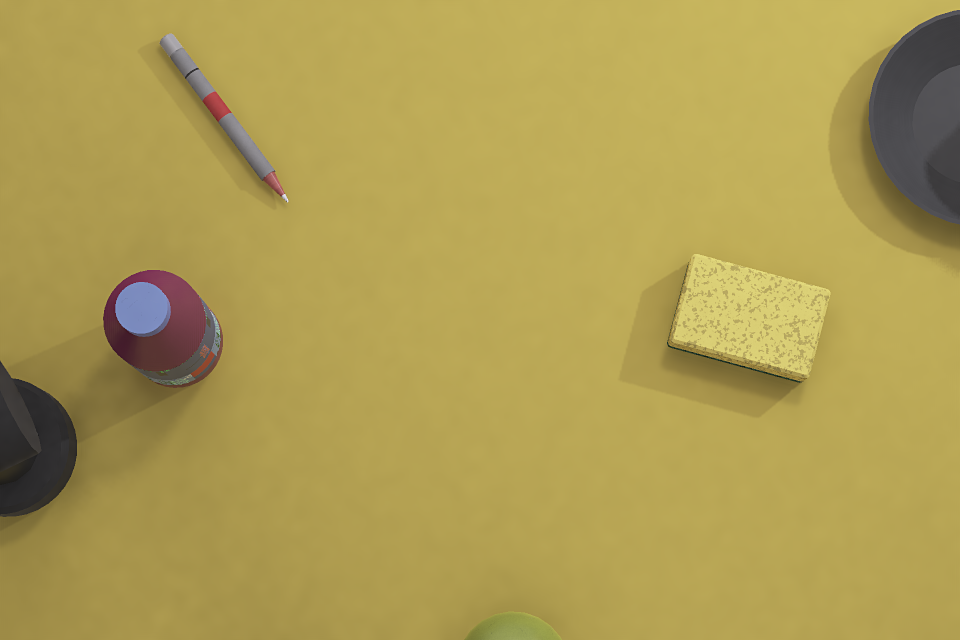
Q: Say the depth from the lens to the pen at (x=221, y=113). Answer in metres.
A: Close to 1.37 m.
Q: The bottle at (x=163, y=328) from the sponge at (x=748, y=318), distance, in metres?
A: I'd say 0.37 m.
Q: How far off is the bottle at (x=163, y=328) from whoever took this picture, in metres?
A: Approximately 1.23 m.
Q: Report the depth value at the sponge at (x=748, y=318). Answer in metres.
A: I'd estimate 1.34 m.
